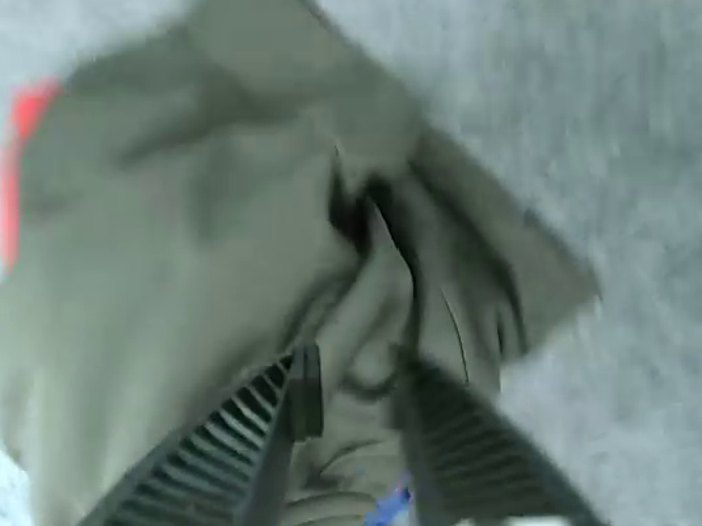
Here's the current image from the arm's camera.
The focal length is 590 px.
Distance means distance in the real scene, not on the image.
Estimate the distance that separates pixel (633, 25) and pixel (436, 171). Roughly 9.3 centimetres
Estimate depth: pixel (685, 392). Roughly 23.0 centimetres
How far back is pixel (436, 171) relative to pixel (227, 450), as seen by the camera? Roughly 14.8 centimetres
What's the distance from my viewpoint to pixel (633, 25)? Roughly 23.0 centimetres
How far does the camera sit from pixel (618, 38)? Roughly 23.1 centimetres
